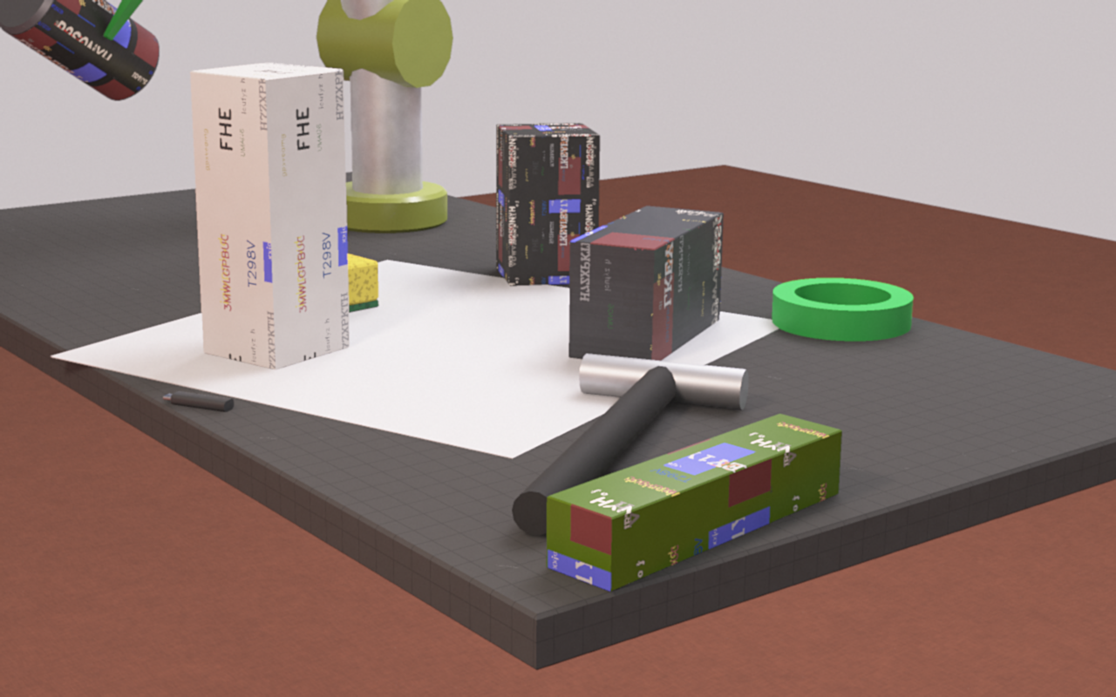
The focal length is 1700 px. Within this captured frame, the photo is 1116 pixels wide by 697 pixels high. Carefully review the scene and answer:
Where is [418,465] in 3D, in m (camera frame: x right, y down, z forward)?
(-0.083, 0.070, 1.012)

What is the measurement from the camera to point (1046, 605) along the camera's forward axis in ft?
9.73

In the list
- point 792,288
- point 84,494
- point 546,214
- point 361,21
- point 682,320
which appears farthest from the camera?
point 84,494

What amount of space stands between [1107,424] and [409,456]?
1.483 ft

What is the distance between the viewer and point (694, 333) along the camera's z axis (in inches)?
51.03

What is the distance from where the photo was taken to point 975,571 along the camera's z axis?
3110 mm

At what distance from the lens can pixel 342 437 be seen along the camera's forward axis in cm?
106.1

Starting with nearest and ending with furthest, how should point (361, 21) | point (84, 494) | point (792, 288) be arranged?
point (792, 288) < point (361, 21) < point (84, 494)

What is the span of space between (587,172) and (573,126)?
0.06m

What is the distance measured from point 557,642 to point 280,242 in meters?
0.47

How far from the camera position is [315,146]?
1198mm

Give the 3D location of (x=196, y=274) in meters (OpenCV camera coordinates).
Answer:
(-0.318, -0.066, 1.497)

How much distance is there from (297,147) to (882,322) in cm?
45.9

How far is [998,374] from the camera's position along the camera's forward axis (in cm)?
121.3

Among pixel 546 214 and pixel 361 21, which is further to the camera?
pixel 361 21

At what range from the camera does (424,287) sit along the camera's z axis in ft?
4.77

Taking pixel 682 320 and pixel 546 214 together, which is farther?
pixel 546 214

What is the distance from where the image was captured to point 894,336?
1306mm

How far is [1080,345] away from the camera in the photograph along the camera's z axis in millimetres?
4654

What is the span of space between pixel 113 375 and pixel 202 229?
121 mm

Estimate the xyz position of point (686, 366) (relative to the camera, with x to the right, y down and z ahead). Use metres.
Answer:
(0.085, 0.012, 1.127)

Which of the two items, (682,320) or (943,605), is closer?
(682,320)

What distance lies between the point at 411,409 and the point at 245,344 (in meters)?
0.17
